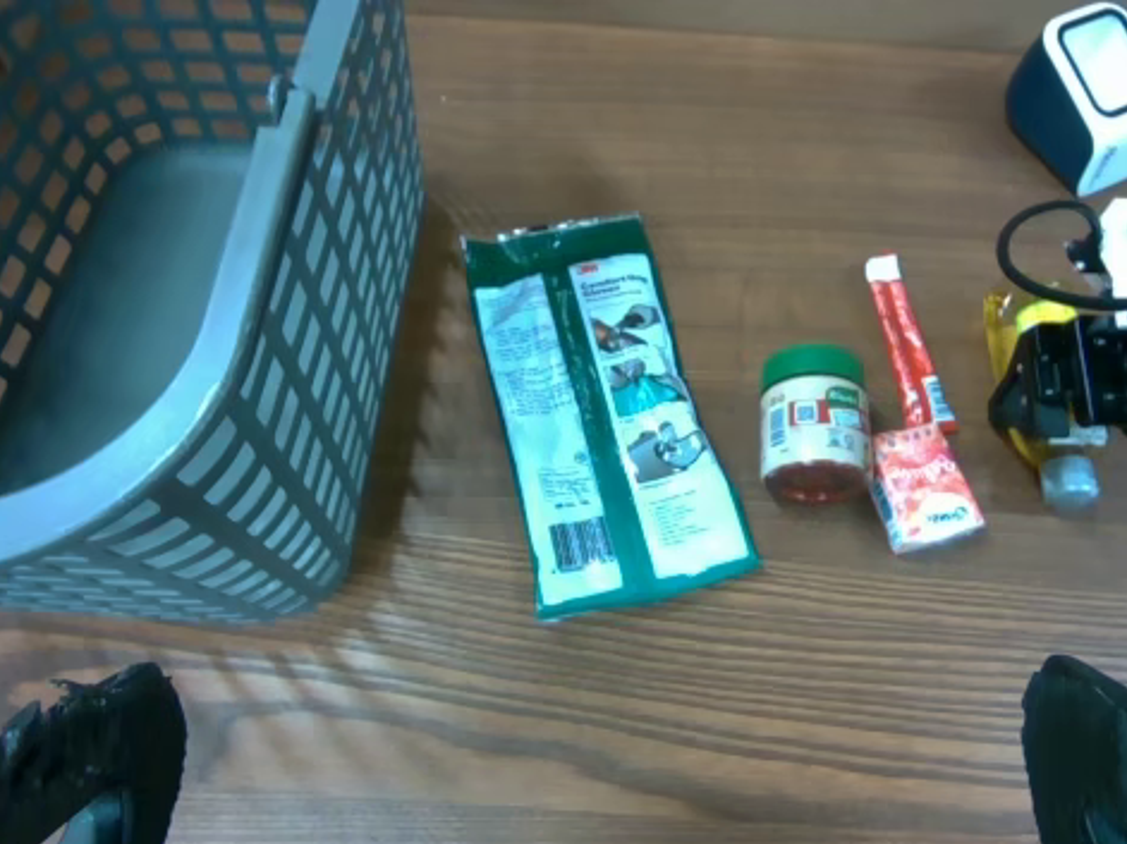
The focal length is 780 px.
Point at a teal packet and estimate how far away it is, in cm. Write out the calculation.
Pixel: (628, 498)
Endpoints: (506, 432), (688, 393)
Size in the image = sqrt((688 - 506)**2 + (432 - 393)**2) = 186 px
Physical size ~ 12.3 cm
Distance = focal length * physical size / size in the image = 780 * 12.3 / 186 = 51.6 cm
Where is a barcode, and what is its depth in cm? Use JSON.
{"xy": [580, 539], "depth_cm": 47.5}
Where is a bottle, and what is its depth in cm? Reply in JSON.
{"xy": [1080, 481], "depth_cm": 48.4}
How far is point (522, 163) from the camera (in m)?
0.634
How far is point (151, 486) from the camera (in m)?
0.199
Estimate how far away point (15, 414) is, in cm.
48.5
